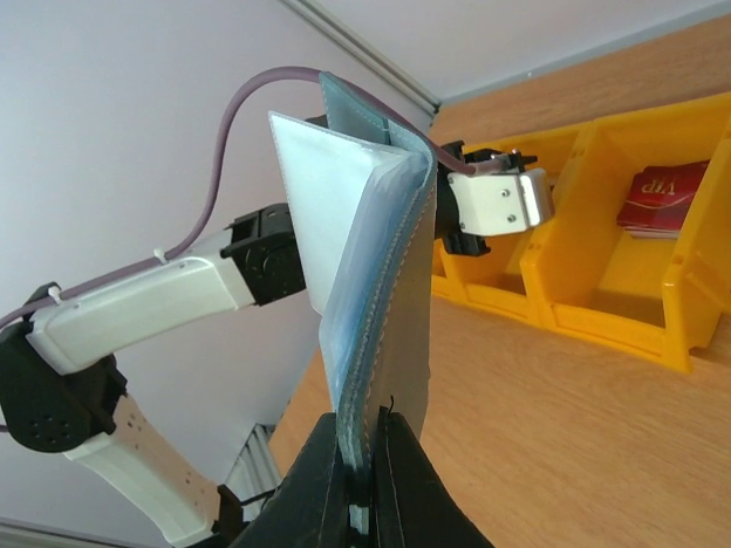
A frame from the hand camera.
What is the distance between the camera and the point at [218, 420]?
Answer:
Approximately 0.869 meters
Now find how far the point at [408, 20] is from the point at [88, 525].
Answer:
Approximately 1.012 meters
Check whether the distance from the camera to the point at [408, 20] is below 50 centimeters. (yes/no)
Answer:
No
